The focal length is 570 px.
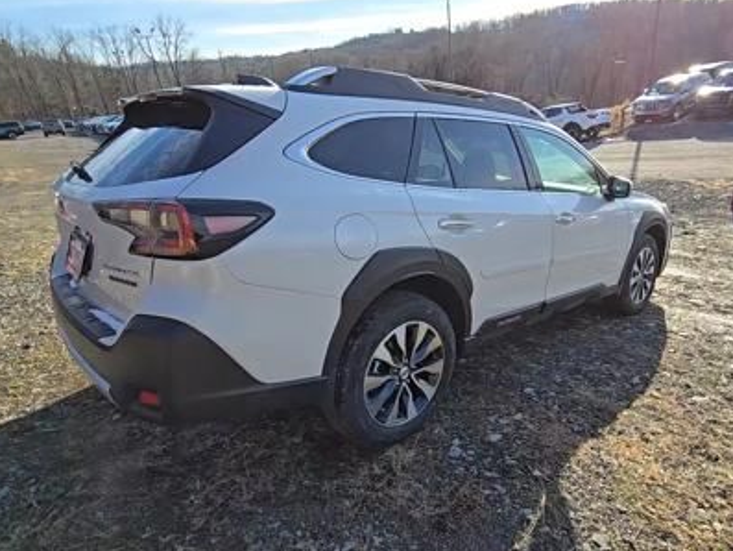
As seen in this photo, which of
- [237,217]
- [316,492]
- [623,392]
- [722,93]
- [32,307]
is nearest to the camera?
[237,217]

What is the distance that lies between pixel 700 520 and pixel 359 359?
1665 millimetres

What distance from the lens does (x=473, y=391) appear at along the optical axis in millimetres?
3505

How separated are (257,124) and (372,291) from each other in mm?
847

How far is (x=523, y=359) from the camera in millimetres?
3915

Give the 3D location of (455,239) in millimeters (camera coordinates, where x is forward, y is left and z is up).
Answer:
(2904, -462, 185)

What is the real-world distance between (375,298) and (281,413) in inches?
41.6

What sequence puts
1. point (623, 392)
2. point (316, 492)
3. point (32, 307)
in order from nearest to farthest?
1. point (316, 492)
2. point (623, 392)
3. point (32, 307)

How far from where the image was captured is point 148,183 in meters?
2.40

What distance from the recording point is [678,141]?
63.6 feet

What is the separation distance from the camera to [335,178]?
8.10ft

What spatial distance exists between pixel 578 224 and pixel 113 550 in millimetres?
3143

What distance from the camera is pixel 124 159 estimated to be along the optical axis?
2.77 metres

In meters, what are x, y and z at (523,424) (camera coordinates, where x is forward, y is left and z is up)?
(3.14, -0.89, -0.83)

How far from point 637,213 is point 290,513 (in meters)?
3.49

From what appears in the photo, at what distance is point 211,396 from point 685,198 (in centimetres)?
1062

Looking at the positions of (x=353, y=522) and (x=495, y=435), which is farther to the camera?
(x=495, y=435)

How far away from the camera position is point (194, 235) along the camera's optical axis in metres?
2.17

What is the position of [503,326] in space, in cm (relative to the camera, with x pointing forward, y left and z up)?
(338, -83, -31)

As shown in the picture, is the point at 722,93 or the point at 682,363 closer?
the point at 682,363

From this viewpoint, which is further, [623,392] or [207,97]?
[623,392]

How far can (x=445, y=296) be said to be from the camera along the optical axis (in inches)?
119

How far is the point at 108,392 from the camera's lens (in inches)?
97.5
